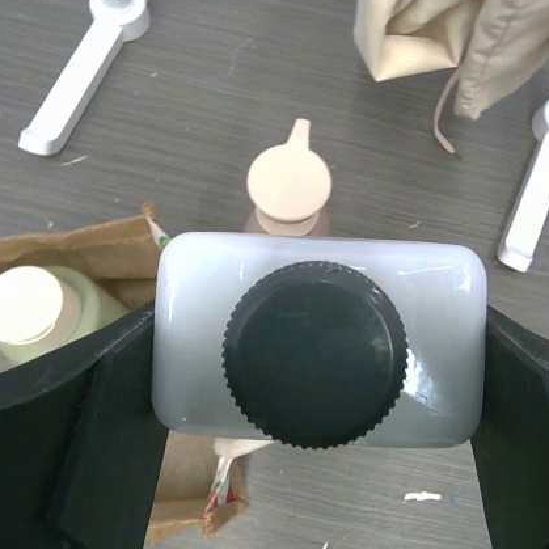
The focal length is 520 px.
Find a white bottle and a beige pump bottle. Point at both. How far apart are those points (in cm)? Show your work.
White bottle: at (37, 309), depth ≈ 30.5 cm
Beige pump bottle: at (290, 182), depth ≈ 29.5 cm
Gap across the image ≈ 16.9 cm
Depth gap = 30.5 - 29.5 = 1.0 cm
Distance = √(gap across the image² + depth gap²) = √(16.9² + 1.0²) = 16.9 cm
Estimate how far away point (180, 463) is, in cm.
42.5
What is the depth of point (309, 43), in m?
0.576
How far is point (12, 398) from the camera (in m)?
0.072
